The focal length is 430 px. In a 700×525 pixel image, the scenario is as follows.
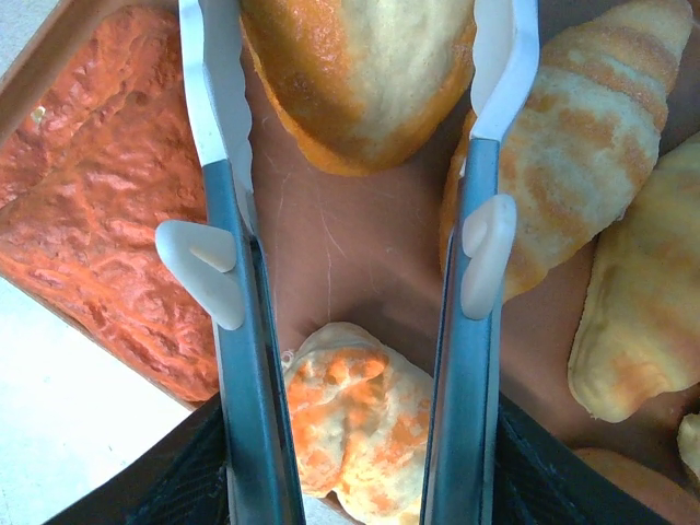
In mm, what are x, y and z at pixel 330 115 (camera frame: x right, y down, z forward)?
(-6, -48, 143)

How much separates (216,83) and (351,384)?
0.331 feet

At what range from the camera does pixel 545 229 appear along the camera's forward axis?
0.493ft

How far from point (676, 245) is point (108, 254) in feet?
0.640

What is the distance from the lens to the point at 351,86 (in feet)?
0.445

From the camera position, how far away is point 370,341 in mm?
159

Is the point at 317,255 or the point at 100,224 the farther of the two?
the point at 317,255

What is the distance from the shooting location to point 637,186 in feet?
0.487

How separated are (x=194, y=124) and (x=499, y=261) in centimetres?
7.2

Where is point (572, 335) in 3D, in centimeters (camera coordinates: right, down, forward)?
(10.1, 3.4, 19.3)

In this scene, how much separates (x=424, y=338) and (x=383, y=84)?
0.348ft

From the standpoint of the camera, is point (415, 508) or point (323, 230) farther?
point (323, 230)

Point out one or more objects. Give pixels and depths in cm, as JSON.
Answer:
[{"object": "rough orange loaf", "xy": [100, 197], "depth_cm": 13.1}, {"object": "tray", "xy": [350, 241], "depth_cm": 18.2}, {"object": "croissant", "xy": [580, 142], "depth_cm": 13.9}, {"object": "pale bun", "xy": [361, 109], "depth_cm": 14.1}, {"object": "small roll", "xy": [361, 427], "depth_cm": 14.5}]

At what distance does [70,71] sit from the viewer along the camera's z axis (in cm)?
15.0

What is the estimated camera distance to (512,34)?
0.094 meters

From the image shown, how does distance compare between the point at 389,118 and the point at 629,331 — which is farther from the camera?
the point at 629,331

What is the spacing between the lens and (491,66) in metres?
0.099

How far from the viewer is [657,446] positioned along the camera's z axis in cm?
20.0
